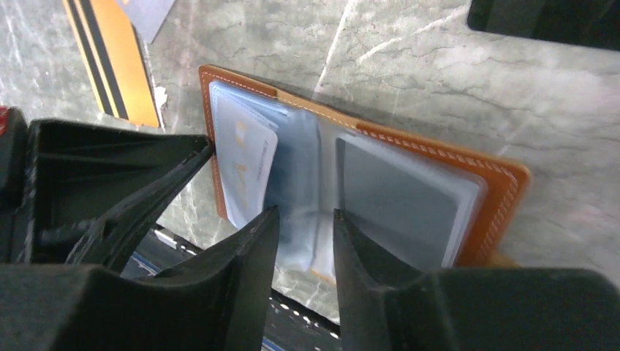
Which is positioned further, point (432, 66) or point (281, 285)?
point (281, 285)

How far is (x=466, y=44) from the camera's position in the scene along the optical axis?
0.343ft

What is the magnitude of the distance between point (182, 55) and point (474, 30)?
148 millimetres

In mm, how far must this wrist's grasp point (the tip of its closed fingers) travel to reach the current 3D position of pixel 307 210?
8

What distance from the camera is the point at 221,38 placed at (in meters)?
0.157

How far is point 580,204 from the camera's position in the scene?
4.24 inches

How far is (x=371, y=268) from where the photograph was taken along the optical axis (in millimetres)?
78

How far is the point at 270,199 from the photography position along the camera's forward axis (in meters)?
0.165

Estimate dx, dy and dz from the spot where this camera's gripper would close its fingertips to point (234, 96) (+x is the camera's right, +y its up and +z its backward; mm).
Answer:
(-33, 56, -3)

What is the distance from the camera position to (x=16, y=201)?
0.115 metres

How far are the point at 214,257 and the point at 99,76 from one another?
214 mm

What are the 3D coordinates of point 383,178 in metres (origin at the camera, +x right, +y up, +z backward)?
(0.027, -0.002, -0.126)

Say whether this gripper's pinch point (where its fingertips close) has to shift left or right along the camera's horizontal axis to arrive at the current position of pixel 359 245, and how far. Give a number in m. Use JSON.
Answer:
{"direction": "right", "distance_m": 0.019}

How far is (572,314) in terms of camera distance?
30 mm

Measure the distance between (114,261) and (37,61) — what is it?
0.245 metres

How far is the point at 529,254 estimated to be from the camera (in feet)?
0.408

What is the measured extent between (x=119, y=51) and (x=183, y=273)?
0.630 feet

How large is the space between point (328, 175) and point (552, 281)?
11.2cm

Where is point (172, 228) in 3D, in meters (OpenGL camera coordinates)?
(-0.126, -0.048, -0.278)

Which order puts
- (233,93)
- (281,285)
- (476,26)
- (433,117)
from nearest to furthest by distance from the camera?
1. (476,26)
2. (433,117)
3. (233,93)
4. (281,285)

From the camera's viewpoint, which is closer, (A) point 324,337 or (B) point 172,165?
(B) point 172,165

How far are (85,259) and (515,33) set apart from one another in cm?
16.3

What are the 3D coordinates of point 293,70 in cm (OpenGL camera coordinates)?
(-1.0, 4.7, -14.3)

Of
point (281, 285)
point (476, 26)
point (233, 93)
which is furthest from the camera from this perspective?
point (281, 285)

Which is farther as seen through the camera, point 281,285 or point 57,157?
point 281,285

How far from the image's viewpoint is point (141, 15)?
17.7 centimetres

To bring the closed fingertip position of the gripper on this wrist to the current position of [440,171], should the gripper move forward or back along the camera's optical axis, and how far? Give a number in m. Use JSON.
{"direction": "back", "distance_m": 0.037}
